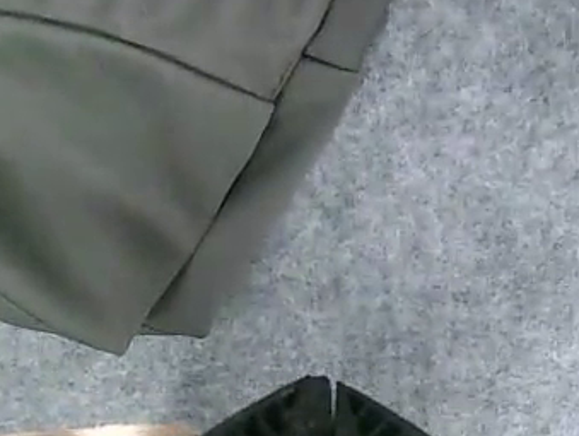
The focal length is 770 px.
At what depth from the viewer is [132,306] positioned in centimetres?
21.2

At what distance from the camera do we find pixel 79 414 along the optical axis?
223 millimetres

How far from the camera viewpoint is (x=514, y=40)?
7.14 inches

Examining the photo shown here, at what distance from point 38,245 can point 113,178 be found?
0.092 ft

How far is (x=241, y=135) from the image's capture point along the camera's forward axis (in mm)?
195

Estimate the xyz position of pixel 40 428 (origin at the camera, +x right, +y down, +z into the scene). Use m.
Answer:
(-0.070, 0.060, 0.226)

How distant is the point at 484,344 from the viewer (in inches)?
8.04

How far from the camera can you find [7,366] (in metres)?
0.22

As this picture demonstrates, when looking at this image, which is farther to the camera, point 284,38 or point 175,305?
point 175,305

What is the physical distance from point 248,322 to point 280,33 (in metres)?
0.08

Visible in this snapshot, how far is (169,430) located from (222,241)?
60 millimetres

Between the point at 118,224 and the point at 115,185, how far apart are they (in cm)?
1.0

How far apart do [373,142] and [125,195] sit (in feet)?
0.21

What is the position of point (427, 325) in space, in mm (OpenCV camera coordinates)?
(37, 29, 205)

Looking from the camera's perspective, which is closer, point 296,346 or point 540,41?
point 540,41

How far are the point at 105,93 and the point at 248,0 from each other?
0.04 meters

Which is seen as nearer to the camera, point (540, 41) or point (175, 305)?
point (540, 41)

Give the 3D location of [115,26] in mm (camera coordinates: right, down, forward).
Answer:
(-40, -44, 191)

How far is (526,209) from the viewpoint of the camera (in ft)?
0.63

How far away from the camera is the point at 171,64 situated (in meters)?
0.19

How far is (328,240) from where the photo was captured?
0.662 ft
